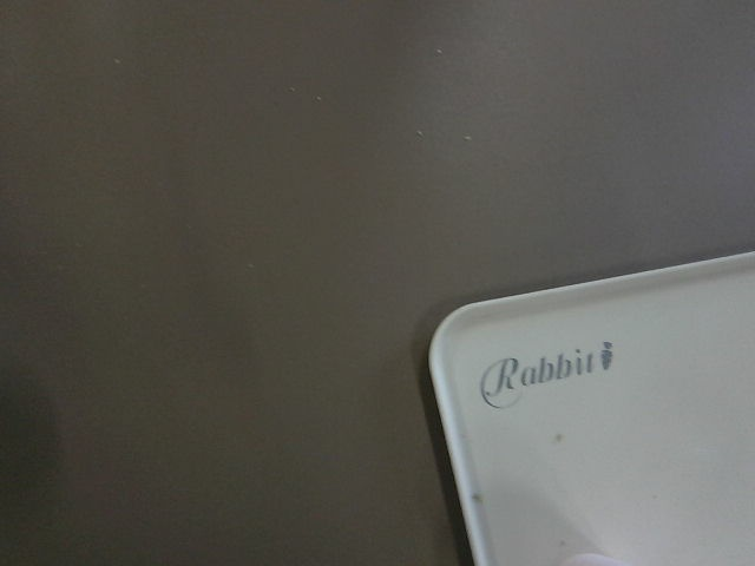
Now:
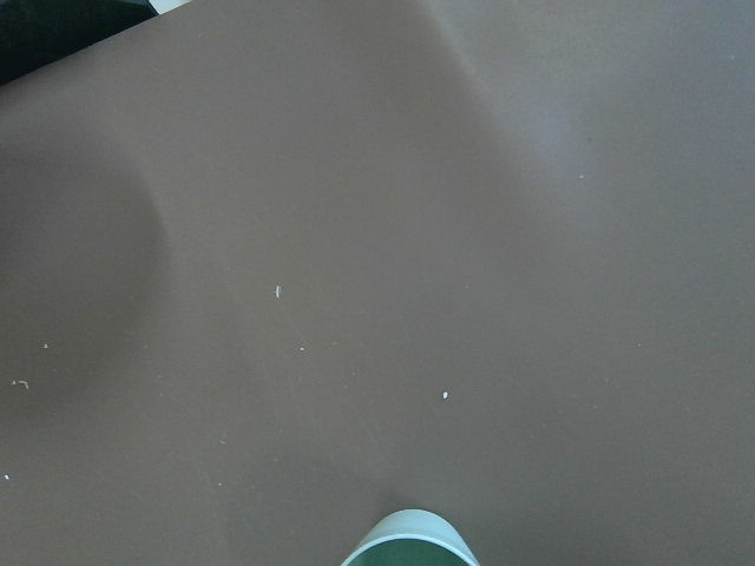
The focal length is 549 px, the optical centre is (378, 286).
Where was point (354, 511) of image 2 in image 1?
out of view
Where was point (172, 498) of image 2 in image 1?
out of view
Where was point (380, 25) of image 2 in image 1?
out of view
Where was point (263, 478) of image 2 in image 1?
out of view
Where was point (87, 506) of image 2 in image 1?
out of view
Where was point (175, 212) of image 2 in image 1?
out of view
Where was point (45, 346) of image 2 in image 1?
out of view
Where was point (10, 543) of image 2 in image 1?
out of view
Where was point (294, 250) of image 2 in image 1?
out of view
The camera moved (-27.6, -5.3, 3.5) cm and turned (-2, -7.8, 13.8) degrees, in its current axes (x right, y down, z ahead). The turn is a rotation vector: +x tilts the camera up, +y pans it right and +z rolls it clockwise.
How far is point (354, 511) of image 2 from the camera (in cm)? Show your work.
In image 1: out of view, so can't triangulate
Estimated depth ≈ 30.0 cm
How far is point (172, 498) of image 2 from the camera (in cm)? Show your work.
In image 1: out of view, so can't triangulate
Estimated depth ≈ 30.9 cm
